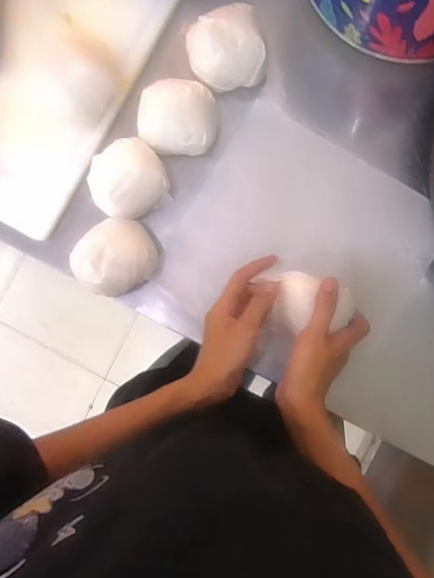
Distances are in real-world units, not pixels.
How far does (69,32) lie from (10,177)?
0.555 feet

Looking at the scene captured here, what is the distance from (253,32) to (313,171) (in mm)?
158

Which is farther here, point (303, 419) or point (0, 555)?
point (303, 419)

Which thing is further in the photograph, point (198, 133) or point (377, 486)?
point (377, 486)

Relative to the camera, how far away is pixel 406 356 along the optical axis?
0.516 m

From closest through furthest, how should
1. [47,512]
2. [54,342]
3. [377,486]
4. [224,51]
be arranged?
[47,512]
[224,51]
[377,486]
[54,342]

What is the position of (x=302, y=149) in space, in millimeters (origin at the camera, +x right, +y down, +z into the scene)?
(97, -158, 501)

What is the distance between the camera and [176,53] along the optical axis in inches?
20.64

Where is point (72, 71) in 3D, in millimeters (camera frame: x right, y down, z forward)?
(-152, -229, 469)

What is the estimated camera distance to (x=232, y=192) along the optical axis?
0.506 m

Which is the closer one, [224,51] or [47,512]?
[47,512]

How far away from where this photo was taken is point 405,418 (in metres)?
0.508

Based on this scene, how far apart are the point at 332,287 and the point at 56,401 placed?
107.9 cm

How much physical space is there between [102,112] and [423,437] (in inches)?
20.18

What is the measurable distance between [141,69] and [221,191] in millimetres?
168

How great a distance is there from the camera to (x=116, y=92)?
501mm

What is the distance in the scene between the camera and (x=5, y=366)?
4.198 feet

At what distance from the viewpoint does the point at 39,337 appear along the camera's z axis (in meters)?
1.298

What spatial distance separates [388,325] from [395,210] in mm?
134

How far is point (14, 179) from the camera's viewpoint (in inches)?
19.95

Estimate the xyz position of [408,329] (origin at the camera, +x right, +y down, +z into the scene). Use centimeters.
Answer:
(22.2, 4.6, 51.5)

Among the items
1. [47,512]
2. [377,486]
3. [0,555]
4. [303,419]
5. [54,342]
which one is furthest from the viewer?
[54,342]

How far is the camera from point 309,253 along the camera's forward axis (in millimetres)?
506
